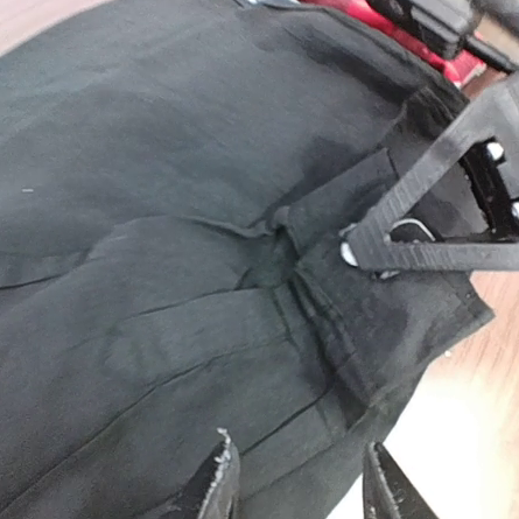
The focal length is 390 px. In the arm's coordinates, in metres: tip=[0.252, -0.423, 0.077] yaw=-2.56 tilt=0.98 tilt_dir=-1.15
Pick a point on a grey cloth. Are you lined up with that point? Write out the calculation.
Grey cloth: at (140, 187)
Going straight down, the gripper lands at: (269, 463)
Gap right in the image ~ -0.072 m
Gap up in the image ~ 0.129 m
Image right, in the arm's axes = (cos(yaw), sin(yaw)) = (cos(-2.56), sin(-2.56)) = (-0.836, -0.549)
Image up, in the arm's axes = (-sin(yaw), cos(yaw)) = (0.549, -0.836)
Move = gap right * image right + gap up * image up = -0.072 * (-0.836, -0.549) + 0.129 * (0.549, -0.836) = (0.131, -0.068) m
Goal = tip + move = (0.252, -0.423) + (0.131, -0.068) = (0.383, -0.491) m
Distance to move = sqrt(0.131**2 + (-0.068)**2) = 0.148 m
Lined up (within 0.02 m)? 0.148 >= 0.02, so no
